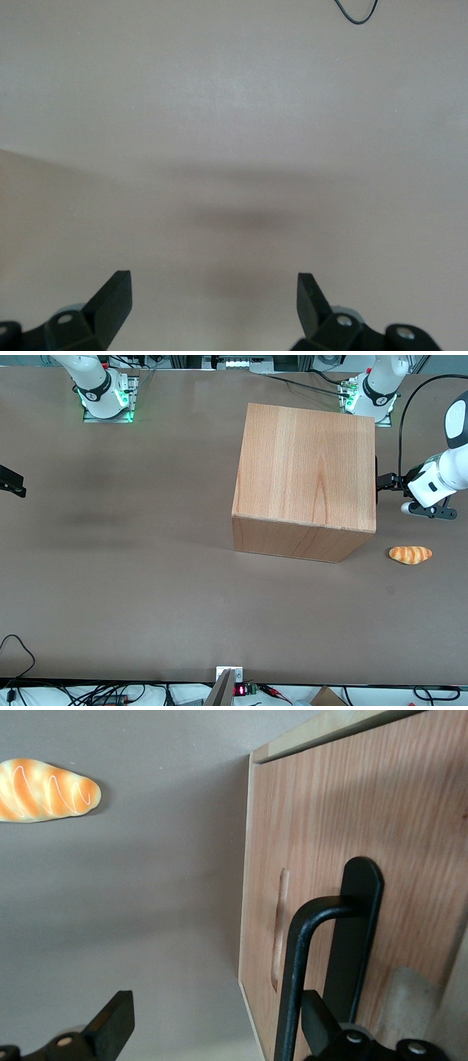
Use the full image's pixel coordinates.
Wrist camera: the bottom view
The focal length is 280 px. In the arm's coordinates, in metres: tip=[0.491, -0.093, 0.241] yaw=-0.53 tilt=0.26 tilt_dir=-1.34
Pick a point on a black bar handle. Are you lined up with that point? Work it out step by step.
Black bar handle: at (300, 958)
Where the gripper would land: (194, 868)
Error right in the image ≈ 0.042 m
Error up in the image ≈ 0.023 m (as if seen from straight overhead; perspective puts the point's pixel below the landing spot)
Image right, in the arm's axes = (cos(yaw), sin(yaw)) = (cos(-0.53), sin(-0.53)) = (0.863, -0.506)
Image up, in the arm's axes = (-sin(yaw), cos(yaw)) = (0.506, 0.863)
Move = error right · image right + error up · image up = 0.042 · (0.863, -0.506) + 0.023 · (0.506, 0.863) = (0.048, -0.001) m
Target = tip + move = (0.491, -0.093) + (0.048, -0.001) = (0.539, -0.094) m
Distance to move = √(0.048² + (-0.001)²) = 0.048 m
Lined up (within 0.02 m)? 0.048 ≥ 0.02, so no
